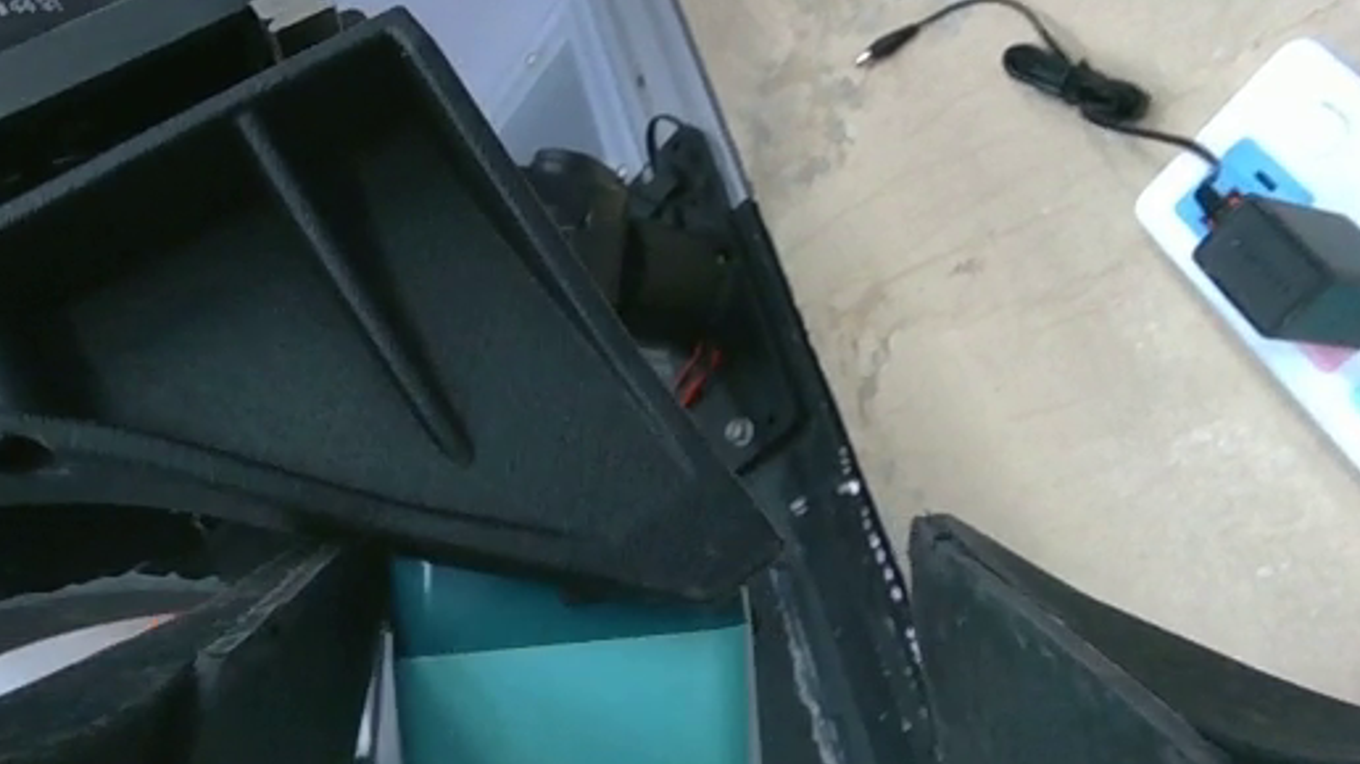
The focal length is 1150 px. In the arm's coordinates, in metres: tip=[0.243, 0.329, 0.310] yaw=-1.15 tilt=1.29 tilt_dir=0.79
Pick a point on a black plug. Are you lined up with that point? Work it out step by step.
Black plug: at (1290, 259)
Spot straight below the gripper: (649, 484)
Gap right in the picture ≈ -0.004 m
Gap up in the picture ≈ 0.075 m
Picture right, in the arm's axes = (cos(yaw), sin(yaw)) = (cos(-1.15), sin(-1.15)) = (0.408, -0.913)
Picture up, in the arm's axes = (-sin(yaw), cos(yaw)) = (0.913, 0.408)
Move = gap right · picture right + gap up · picture up = -0.004 · (0.408, -0.913) + 0.075 · (0.913, 0.408) = (0.067, 0.034) m
Goal = tip + move = (0.243, 0.329) + (0.067, 0.034) = (0.310, 0.363) m
Length of the move = √(0.067² + 0.034²) = 0.075 m
Lined up (within 0.02 m)? 0.075 ≥ 0.02, so no
